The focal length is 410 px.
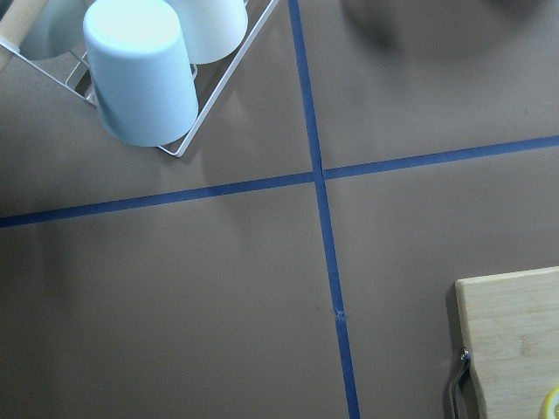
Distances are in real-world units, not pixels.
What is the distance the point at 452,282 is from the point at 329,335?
12.7cm

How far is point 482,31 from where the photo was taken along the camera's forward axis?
1.296ft

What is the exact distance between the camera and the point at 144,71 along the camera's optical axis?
0.254m

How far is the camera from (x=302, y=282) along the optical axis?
1.285 feet

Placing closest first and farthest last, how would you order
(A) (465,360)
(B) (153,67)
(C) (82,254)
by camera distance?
(B) (153,67) < (A) (465,360) < (C) (82,254)

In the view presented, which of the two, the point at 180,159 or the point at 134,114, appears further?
the point at 180,159

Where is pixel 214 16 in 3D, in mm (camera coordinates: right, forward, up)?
(-46, 284, 137)

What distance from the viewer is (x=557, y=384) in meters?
0.364

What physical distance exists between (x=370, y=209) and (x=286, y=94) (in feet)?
0.459

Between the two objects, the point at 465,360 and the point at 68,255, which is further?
the point at 68,255

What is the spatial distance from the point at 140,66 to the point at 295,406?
323 mm

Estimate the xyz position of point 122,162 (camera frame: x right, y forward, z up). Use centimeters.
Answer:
(-15.6, 40.4, 4.9)

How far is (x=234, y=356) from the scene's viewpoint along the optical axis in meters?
0.391

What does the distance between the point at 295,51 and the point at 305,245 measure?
0.629 ft

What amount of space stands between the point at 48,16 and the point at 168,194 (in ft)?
0.572

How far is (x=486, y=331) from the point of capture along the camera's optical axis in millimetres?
369

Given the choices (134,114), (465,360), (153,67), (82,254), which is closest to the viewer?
(153,67)

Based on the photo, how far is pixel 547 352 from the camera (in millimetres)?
365

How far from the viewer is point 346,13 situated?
40.2cm

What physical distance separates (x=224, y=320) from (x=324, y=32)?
0.299 metres

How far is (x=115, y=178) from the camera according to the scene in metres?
0.404

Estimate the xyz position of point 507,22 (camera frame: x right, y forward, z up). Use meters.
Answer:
(0.223, 0.395, 0.185)

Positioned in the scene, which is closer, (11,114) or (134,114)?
(134,114)
